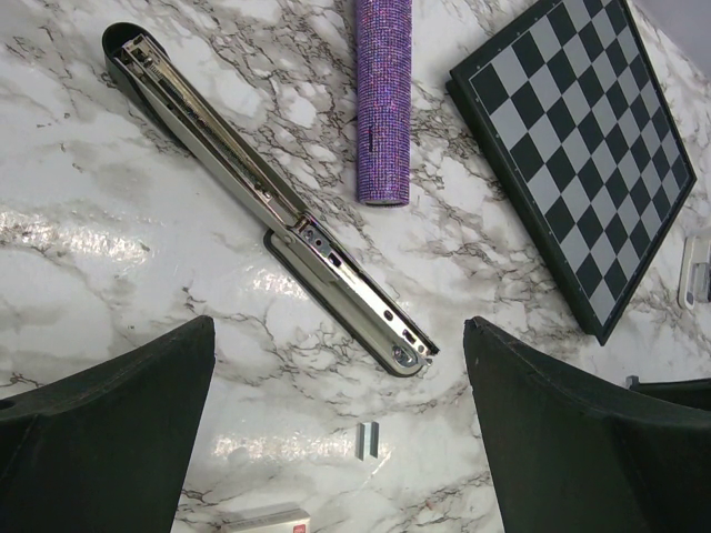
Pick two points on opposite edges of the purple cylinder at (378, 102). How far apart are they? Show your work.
Physical size ≈ 3.8 cm
Edges: (357, 102), (410, 102)
Size in the image = 410 - 357 = 53 px
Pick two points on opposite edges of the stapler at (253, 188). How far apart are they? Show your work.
Physical size ≈ 29.4 cm
Edges: (107, 29), (420, 371)
Size in the image = √((420 - 107)² + (371 - 29)²) = 464 px
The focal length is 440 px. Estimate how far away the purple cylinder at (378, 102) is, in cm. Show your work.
Depth = focal length × physical size / size in the image = 440 × 3.8 / 53 = 31.5 cm
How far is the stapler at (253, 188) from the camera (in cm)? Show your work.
Depth = focal length × physical size / size in the image = 440 × 29.4 / 464 = 27.9 cm
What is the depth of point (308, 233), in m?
0.275
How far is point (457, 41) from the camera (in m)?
0.388
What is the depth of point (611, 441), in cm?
6.4
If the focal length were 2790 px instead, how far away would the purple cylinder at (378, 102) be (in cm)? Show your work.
Depth = focal length × physical size / size in the image = 2790 × 3.8 / 53 = 200.0 cm
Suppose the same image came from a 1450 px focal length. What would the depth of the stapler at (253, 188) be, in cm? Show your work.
Depth = focal length × physical size / size in the image = 1450 × 29.4 / 464 = 91.9 cm
